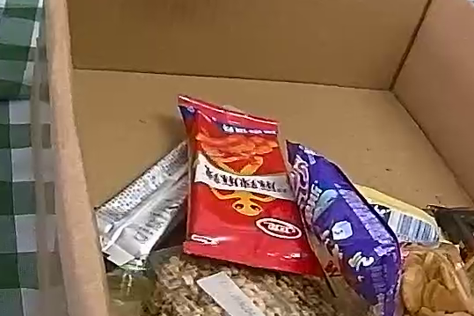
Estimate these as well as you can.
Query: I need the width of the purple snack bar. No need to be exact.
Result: About 0.03 m.
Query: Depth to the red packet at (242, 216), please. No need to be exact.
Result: About 0.31 m.
